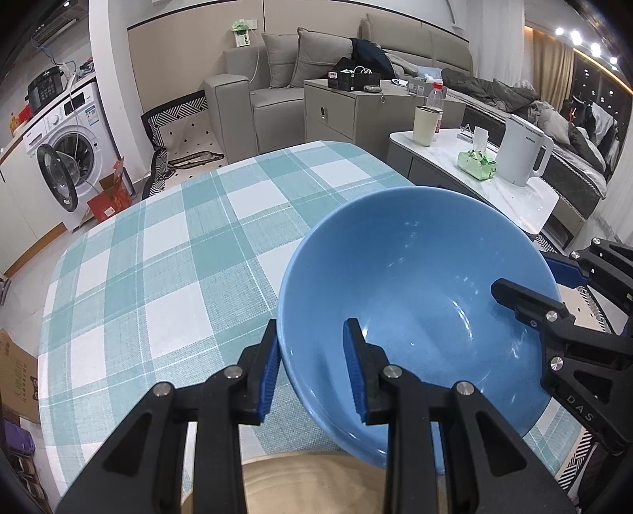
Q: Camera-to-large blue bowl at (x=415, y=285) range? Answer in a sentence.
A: The photo places the large blue bowl at (x=415, y=285) at a depth of 7.1 inches.
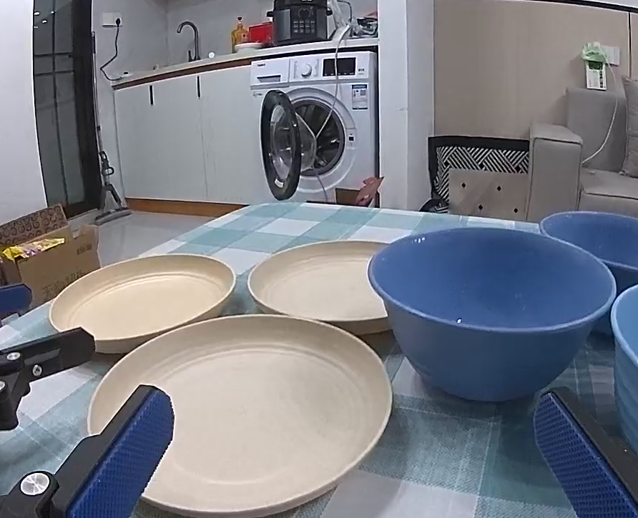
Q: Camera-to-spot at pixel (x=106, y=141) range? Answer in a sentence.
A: The photo places the spot at pixel (x=106, y=141) at a depth of 102.6 inches.
